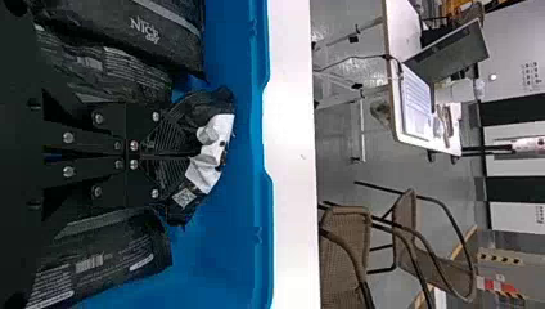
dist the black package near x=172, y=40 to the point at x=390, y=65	84 cm
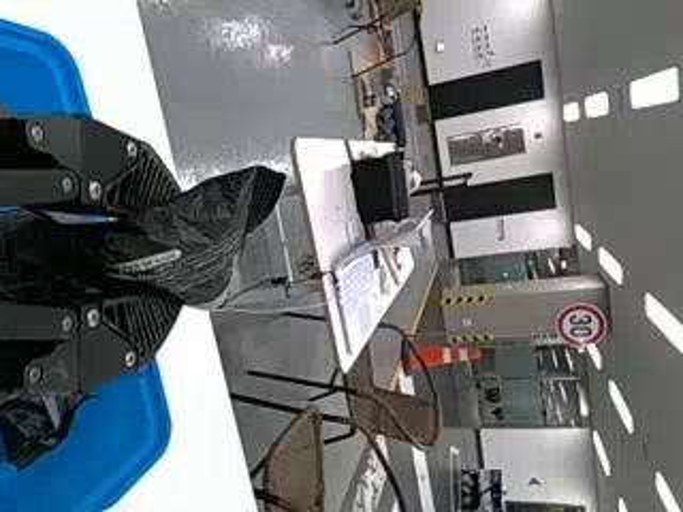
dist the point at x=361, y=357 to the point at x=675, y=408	453 cm
